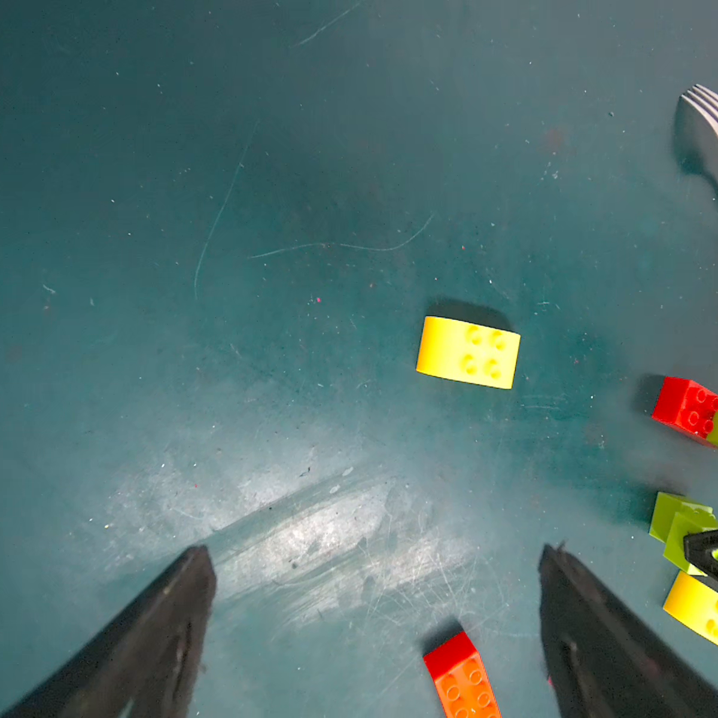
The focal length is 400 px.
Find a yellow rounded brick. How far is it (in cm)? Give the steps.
Location: (467, 352)
Endpoints: (421, 343), (515, 361)
Size in pixels = √((515 − 421)² + (361 − 343)²) = 96 px
Real size ≈ 5.8 cm
Distance = focal length × real size / size in pixels = 400 × 5.8 / 96 = 24.2 cm
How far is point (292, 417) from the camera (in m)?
0.225
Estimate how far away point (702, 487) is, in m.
0.319
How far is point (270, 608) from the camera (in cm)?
22.8
